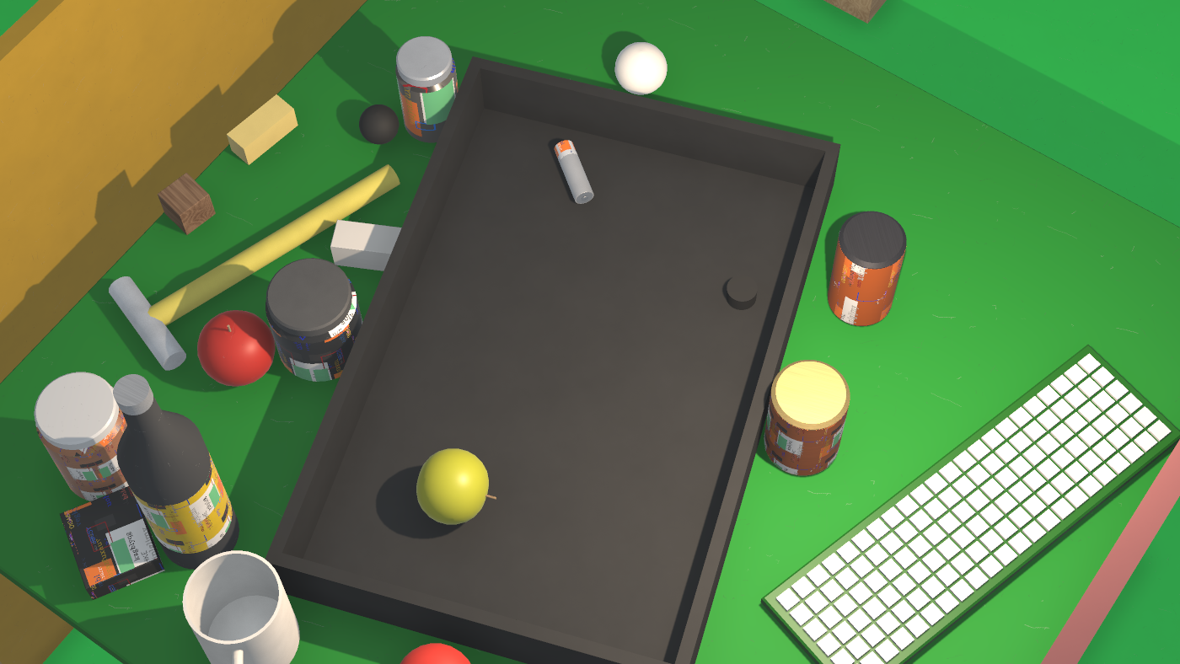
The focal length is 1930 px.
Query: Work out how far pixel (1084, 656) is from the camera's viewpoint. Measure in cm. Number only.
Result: 254
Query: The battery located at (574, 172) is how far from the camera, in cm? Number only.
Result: 203
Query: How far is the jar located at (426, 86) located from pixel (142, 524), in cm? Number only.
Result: 53
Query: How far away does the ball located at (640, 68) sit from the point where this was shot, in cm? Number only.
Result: 206
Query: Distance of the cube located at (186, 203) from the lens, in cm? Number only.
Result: 200
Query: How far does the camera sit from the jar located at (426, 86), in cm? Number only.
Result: 199
